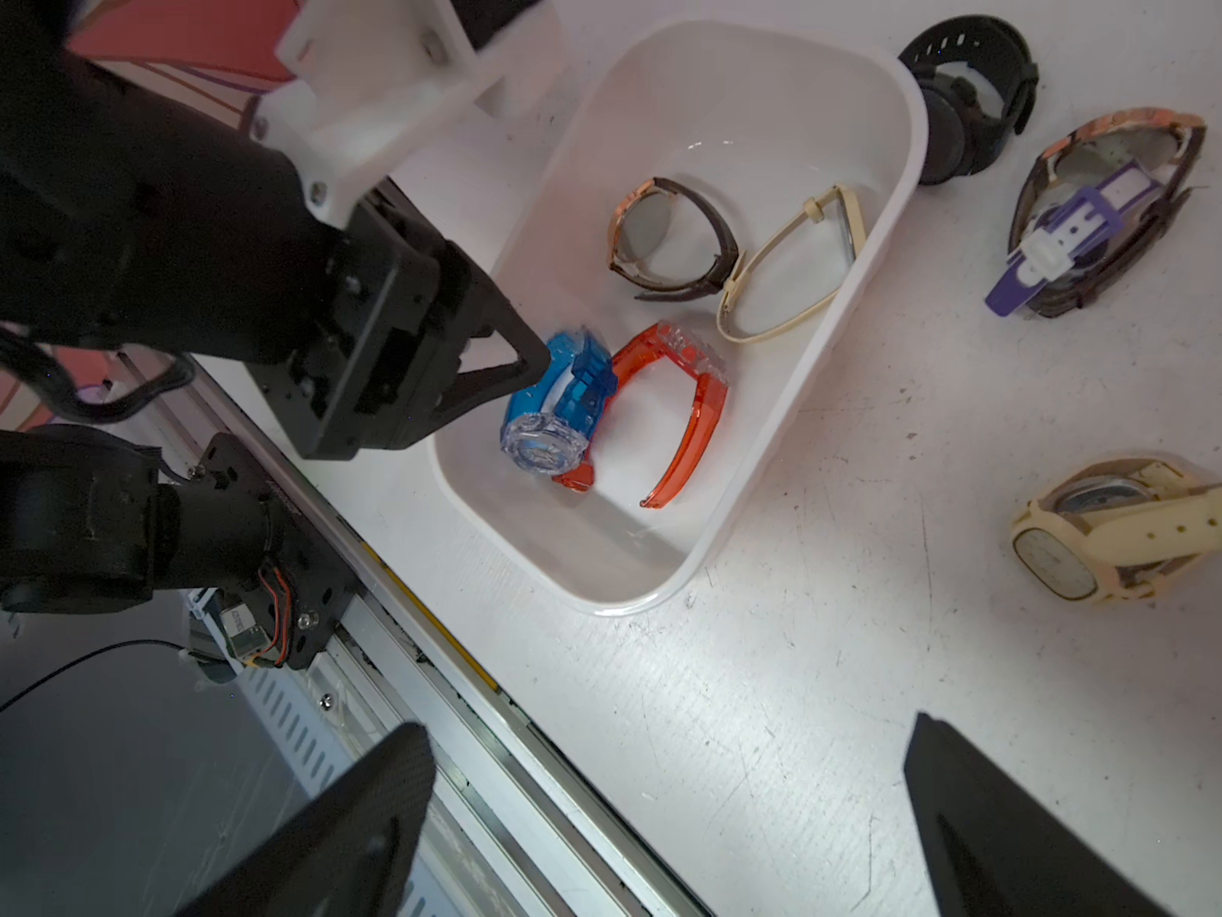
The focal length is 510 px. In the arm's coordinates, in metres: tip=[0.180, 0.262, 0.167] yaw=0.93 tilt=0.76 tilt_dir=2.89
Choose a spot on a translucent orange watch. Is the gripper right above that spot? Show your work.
Translucent orange watch: pixel (667, 341)
Going straight down, the gripper lands at: (798, 649)
Error right in the picture ≈ -0.055 m
Error up in the picture ≈ 0.139 m
Picture right, in the arm's axes = (cos(yaw), sin(yaw)) = (cos(0.93), sin(0.93)) = (0.598, 0.802)
Picture up, in the arm's axes = (-sin(yaw), cos(yaw)) = (-0.802, 0.598)
Move = error right * picture right + error up * picture up = -0.055 * (0.598, 0.802) + 0.139 * (-0.802, 0.598) = (-0.144, 0.039) m
Goal = tip + move = (0.180, 0.262) + (-0.144, 0.039) = (0.036, 0.301) m
Length of the move = sqrt((-0.144)^2 + 0.039^2) = 0.149 m
Lined up (within 0.02 m)? 0.149 >= 0.02, so no
